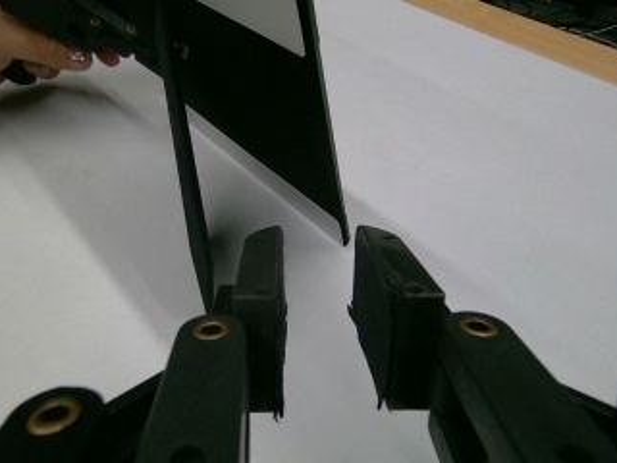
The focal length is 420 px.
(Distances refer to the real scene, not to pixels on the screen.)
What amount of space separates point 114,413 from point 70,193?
24.0 cm

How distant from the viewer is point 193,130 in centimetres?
29.6

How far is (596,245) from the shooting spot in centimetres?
24.0

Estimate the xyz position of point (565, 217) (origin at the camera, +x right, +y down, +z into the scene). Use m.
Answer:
(0.149, -0.008, 0.252)

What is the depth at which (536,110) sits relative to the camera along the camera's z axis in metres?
0.311

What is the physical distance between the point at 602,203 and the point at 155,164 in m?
0.279

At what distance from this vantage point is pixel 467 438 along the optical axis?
67 millimetres

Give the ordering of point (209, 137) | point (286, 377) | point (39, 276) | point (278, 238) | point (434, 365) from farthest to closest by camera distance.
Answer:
1. point (209, 137)
2. point (39, 276)
3. point (286, 377)
4. point (278, 238)
5. point (434, 365)

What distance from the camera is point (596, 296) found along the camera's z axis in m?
0.221

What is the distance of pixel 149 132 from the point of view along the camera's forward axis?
295 mm

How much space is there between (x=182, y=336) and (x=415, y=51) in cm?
35.4

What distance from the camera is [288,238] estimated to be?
0.239 meters

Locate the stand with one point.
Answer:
[182, 164]

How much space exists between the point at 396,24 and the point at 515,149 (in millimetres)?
177

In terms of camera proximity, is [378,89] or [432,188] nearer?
[432,188]

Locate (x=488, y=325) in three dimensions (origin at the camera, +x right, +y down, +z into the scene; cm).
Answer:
(3.0, 1.6, 7.2)

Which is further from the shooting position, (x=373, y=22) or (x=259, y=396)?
(x=373, y=22)

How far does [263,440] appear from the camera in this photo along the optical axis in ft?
0.574
